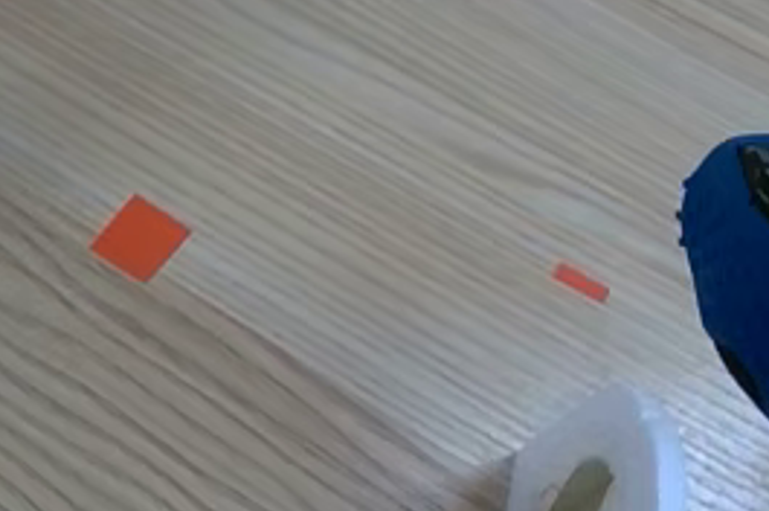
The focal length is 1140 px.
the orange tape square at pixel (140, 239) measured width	2 cm
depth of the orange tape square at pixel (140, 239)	30 cm
